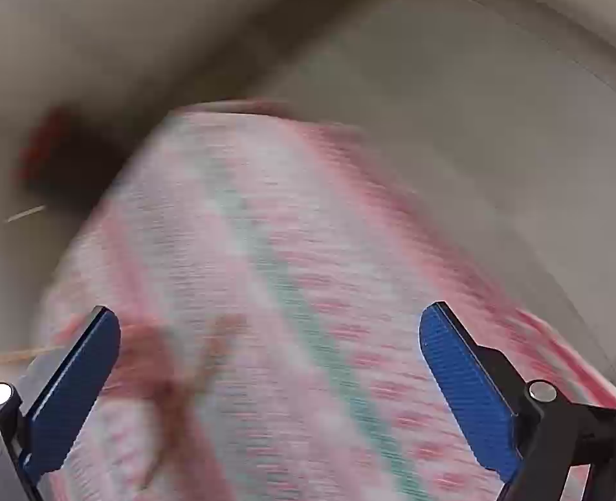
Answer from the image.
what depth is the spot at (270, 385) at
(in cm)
32.2cm from the camera.
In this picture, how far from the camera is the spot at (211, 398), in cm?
About 34.8cm.
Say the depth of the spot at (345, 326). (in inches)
Somewhere near 12.0in.
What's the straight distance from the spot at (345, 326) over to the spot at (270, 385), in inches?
Approximately 3.2in.
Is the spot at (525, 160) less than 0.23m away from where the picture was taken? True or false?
False.
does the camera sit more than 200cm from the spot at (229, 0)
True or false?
False.
